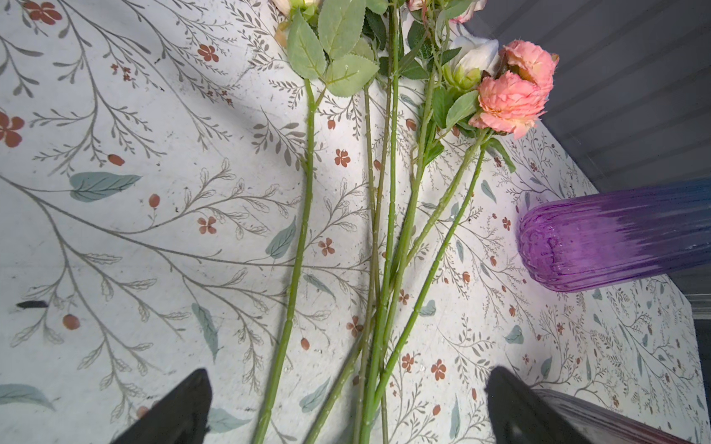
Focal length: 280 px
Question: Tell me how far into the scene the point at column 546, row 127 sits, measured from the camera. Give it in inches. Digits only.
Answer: 19.2

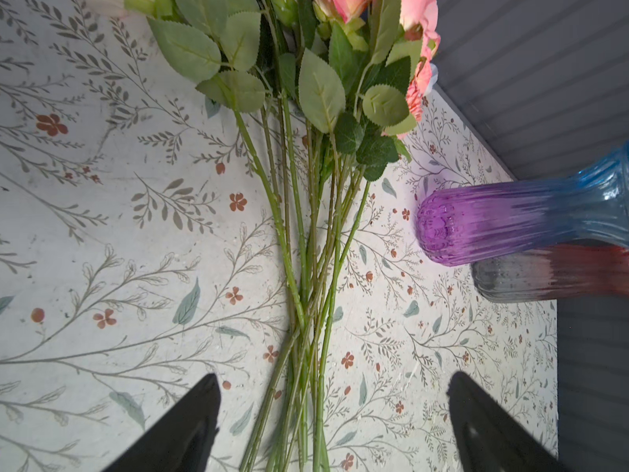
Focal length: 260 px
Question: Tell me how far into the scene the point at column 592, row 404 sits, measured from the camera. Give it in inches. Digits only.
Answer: 22.6

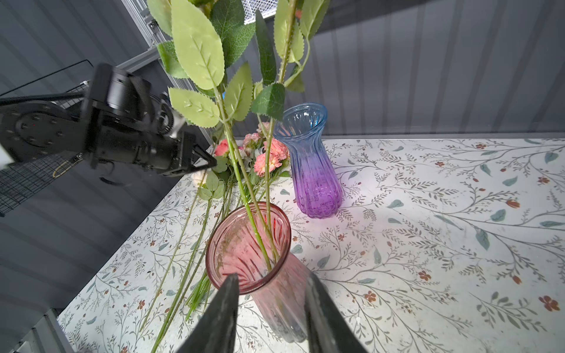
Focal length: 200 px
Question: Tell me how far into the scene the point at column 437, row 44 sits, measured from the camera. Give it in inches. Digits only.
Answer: 16.1

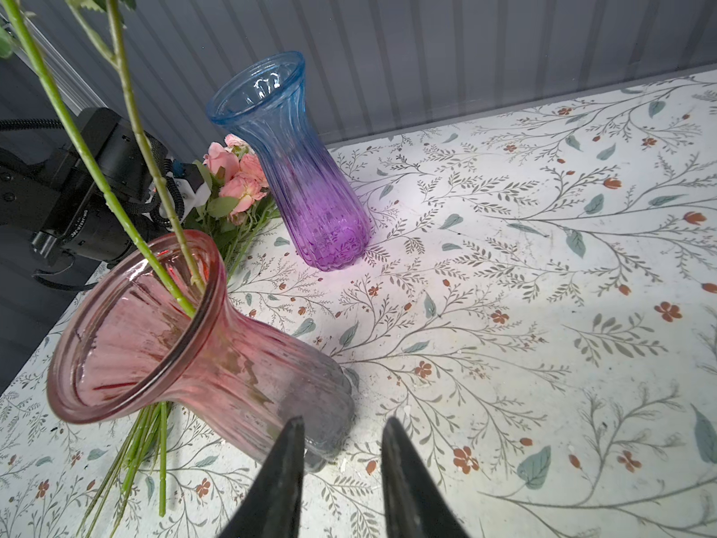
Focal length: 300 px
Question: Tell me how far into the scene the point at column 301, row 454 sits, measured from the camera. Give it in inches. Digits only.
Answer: 3.4

